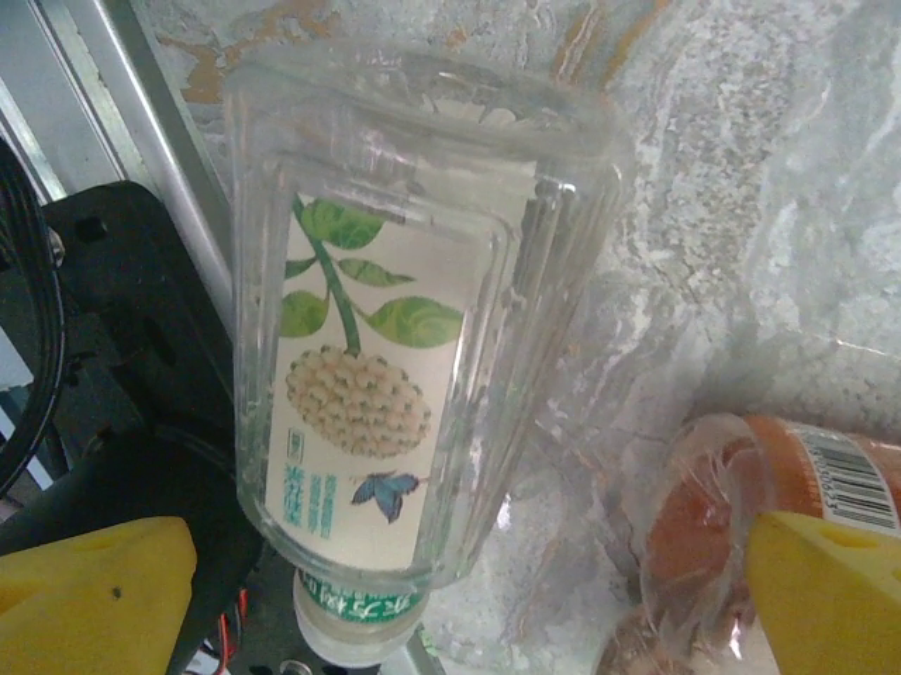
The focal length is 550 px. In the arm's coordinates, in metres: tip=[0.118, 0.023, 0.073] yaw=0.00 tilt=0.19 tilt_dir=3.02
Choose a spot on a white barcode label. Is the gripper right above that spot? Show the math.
White barcode label: at (855, 492)
Where the gripper would land: (473, 512)
Offset right in the picture ≈ 0.067 m
Offset up in the picture ≈ 0.003 m
Picture right, in the arm's axes = (cos(yaw), sin(yaw)) = (cos(0.00), sin(0.00)) = (1.000, 0.000)
Picture up, in the arm's axes = (-sin(yaw), cos(yaw)) = (0.000, 1.000)
Move = offset right × picture right + offset up × picture up = 0.067 × (1.000, 0.000) + 0.003 × (0.000, 1.000) = (0.067, 0.003) m
Target = tip + move = (0.118, 0.023) + (0.067, 0.003) = (0.185, 0.026) m
Distance to move = √(0.067² + 0.003²) = 0.067 m
Lined up (within 0.02 m)? 0.067 ≥ 0.02, so no
